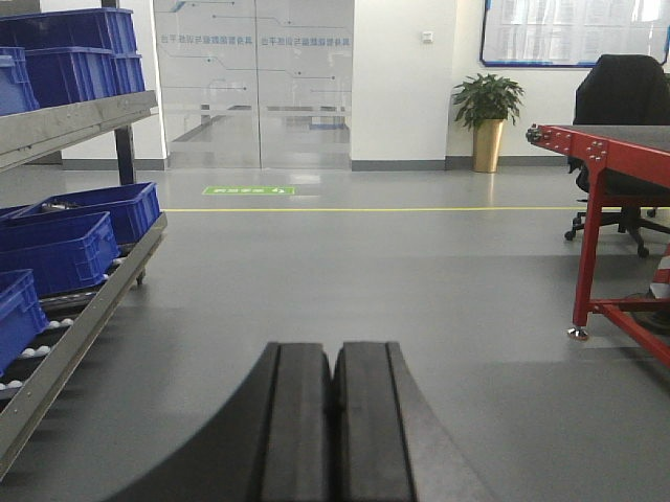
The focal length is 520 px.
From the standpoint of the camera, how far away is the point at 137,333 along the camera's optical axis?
6.556 feet

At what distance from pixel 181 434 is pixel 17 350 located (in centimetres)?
50.5

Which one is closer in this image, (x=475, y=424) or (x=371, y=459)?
(x=371, y=459)

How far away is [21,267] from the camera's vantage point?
1.51 metres

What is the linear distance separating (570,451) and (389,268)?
1344 mm

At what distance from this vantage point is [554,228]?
329.8 centimetres

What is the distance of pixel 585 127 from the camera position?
219.4 centimetres

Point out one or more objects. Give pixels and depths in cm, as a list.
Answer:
- black office chair [623,105]: 298.9 cm

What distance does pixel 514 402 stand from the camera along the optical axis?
1607mm

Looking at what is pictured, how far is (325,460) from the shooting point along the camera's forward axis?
81 millimetres

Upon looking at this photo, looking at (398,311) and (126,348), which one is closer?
(126,348)

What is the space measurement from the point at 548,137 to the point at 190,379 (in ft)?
5.64

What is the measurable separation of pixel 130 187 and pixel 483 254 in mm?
1863

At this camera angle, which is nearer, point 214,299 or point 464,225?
point 214,299

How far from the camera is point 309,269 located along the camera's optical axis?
8.647ft

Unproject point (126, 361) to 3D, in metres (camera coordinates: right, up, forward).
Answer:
(-0.699, -0.475, 1.810)

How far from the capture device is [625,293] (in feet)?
7.77

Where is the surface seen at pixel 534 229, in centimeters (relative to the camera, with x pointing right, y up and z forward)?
(133.9, -1.7, 327.3)
